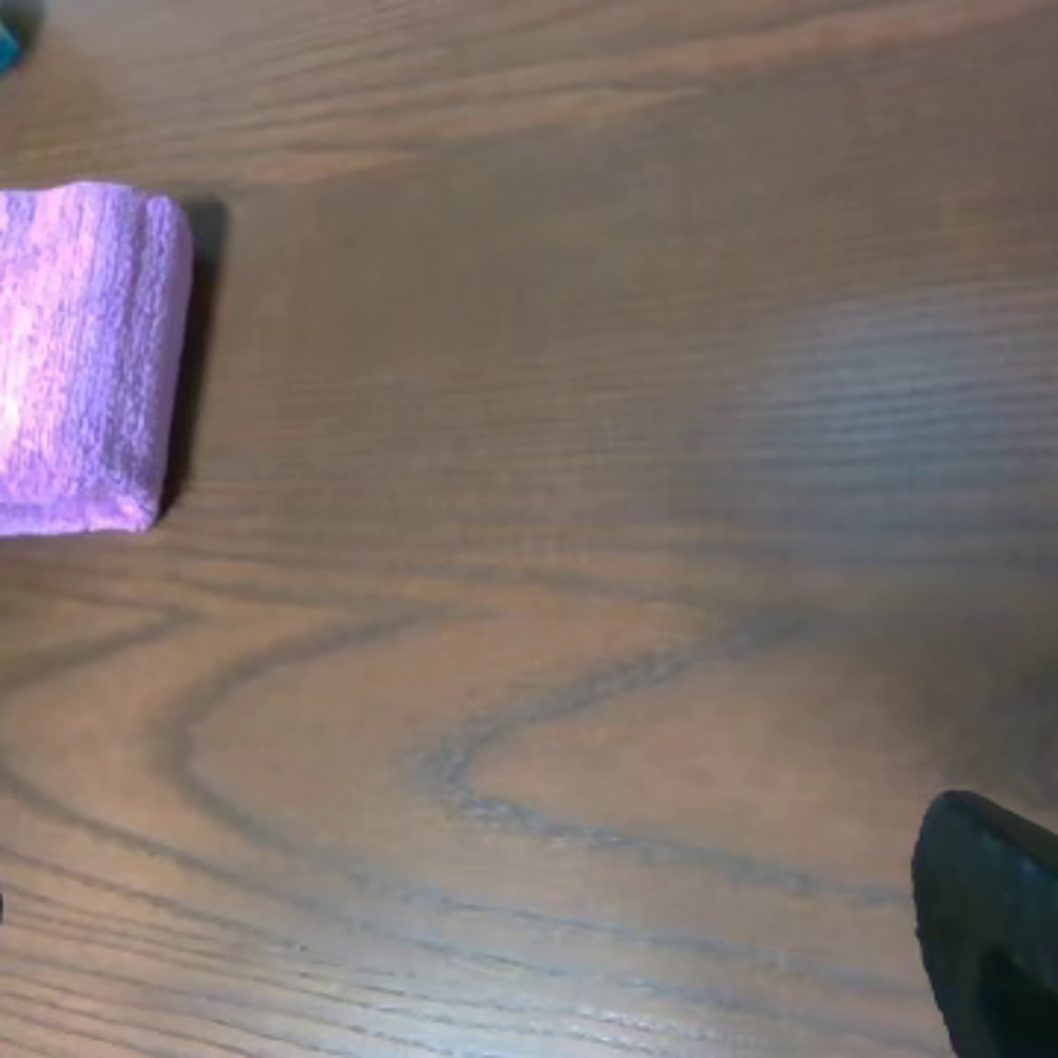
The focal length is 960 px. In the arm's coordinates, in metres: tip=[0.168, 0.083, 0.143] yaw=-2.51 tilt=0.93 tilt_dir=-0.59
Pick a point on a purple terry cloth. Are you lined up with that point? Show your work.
Purple terry cloth: at (19, 336)
Spot straight below the gripper: (712, 923)
Error right in the image ≈ -0.215 m
Error up in the image ≈ 0.196 m
Image right, in the arm's axes = (cos(yaw), sin(yaw)) = (cos(-2.51), sin(-2.51)) = (-0.807, -0.590)
Image up, in the arm's axes = (-sin(yaw), cos(yaw)) = (0.590, -0.807)
Move = error right × image right + error up × image up = -0.215 × (-0.807, -0.590) + 0.196 × (0.590, -0.807) = (0.289, -0.031) m
Target = tip + move = (0.168, 0.083) + (0.289, -0.031) = (0.457, 0.052) m
Length of the move = √(0.289² + (-0.031)²) = 0.291 m
Lined up (within 0.02 m)? 0.291 ≥ 0.02, so no
